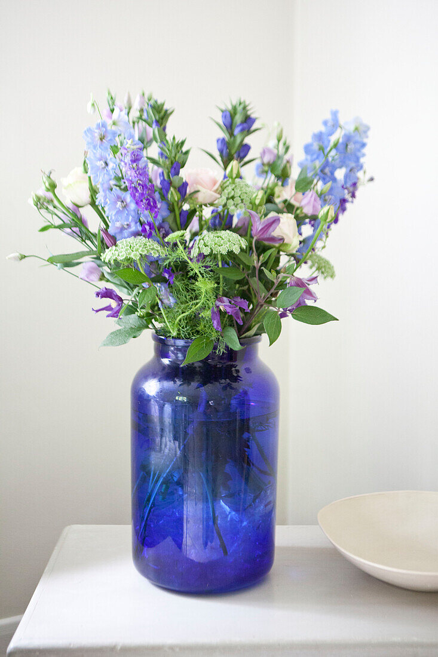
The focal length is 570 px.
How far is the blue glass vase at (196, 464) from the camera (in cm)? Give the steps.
Edges: (188, 341), (188, 592)
Physical size: about 33.3 cm
Size in the image = 592 - 341 = 251 px
Depth = focal length * physical size / size in the image = 570 * 33.3 / 251 = 75.6 cm
